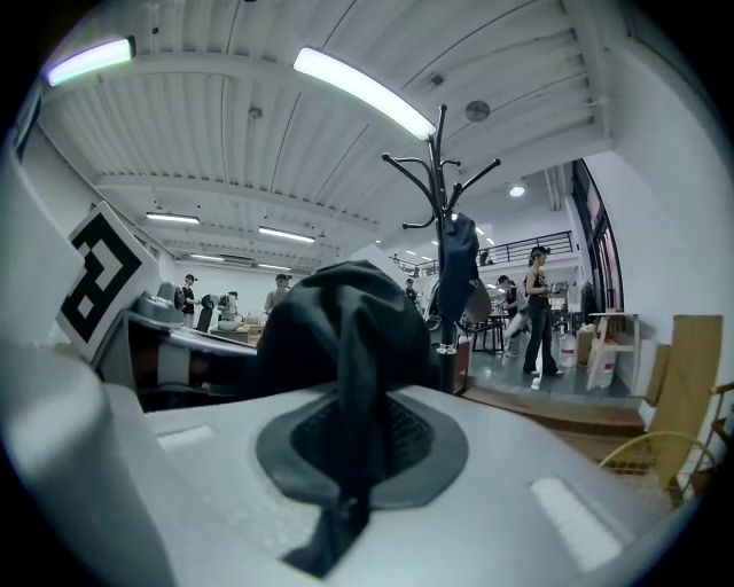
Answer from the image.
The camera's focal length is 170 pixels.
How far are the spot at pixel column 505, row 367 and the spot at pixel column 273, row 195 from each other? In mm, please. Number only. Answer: 4393
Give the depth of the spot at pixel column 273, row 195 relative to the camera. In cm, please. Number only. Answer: 233.1
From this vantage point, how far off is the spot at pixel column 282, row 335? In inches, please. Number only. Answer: 4.0
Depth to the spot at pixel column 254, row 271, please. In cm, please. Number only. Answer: 446.0
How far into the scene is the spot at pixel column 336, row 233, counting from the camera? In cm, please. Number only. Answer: 379.8
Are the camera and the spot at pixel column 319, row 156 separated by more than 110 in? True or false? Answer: false
